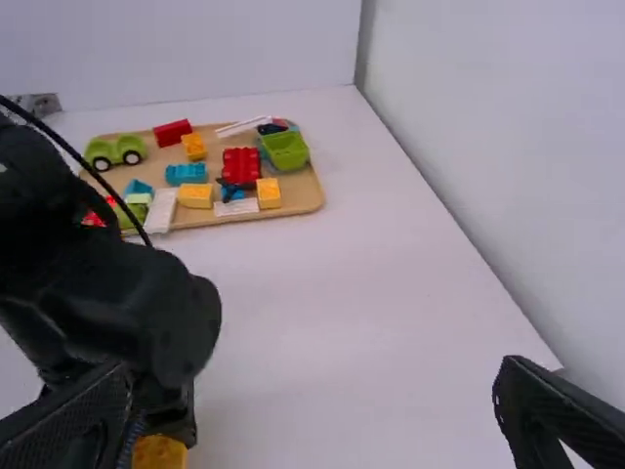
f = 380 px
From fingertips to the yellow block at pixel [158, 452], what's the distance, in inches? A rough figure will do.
11

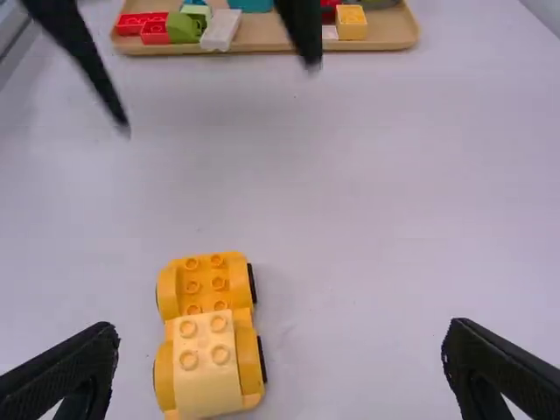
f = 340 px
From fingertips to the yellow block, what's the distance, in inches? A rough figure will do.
16

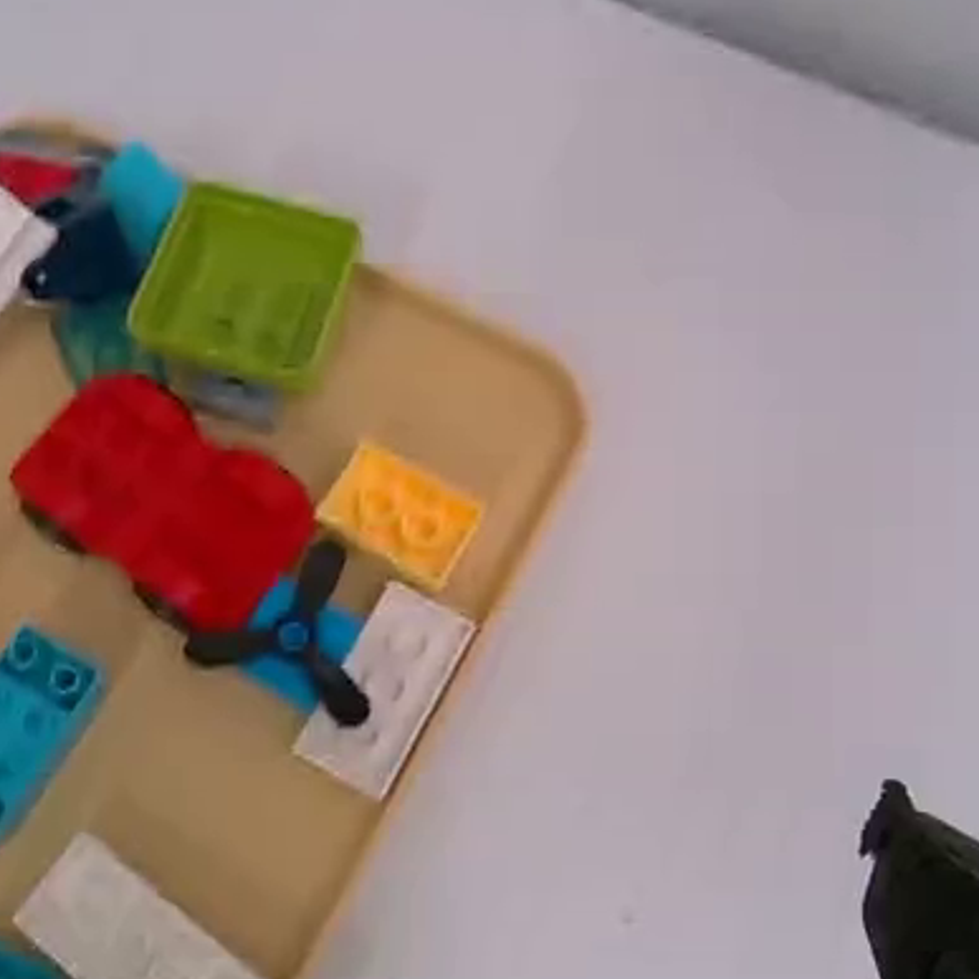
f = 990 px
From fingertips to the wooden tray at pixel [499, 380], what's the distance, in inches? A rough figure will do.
11

